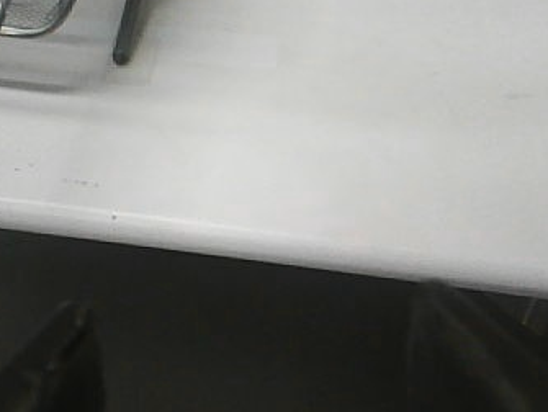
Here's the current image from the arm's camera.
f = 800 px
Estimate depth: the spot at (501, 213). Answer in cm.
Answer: 44.7 cm
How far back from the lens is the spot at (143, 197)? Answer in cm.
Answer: 44.2 cm
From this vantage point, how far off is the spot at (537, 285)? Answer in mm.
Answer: 429 mm
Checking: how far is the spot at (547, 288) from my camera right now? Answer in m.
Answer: 0.429 m
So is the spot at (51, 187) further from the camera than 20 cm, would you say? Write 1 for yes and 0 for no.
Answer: 1
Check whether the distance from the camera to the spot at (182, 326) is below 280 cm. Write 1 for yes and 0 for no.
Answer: 1
